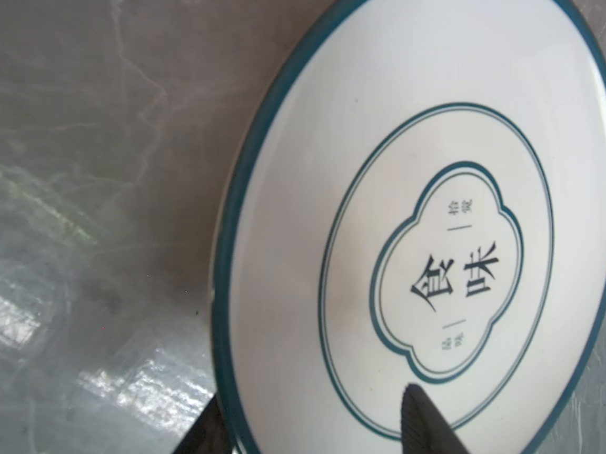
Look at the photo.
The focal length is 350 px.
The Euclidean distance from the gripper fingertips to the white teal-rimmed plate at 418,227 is 0.07 meters.
